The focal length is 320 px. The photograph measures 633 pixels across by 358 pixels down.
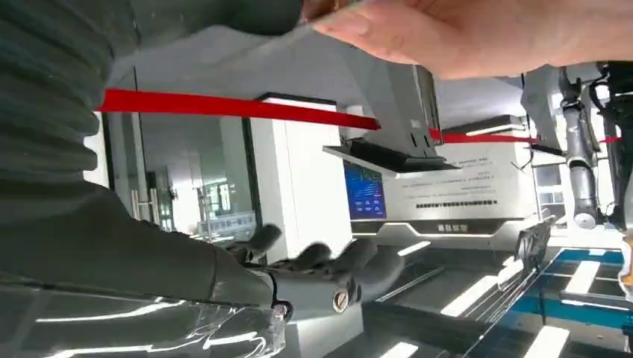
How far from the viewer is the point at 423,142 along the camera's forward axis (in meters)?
1.19

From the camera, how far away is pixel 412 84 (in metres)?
1.16

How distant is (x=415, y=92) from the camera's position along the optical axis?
1167 mm
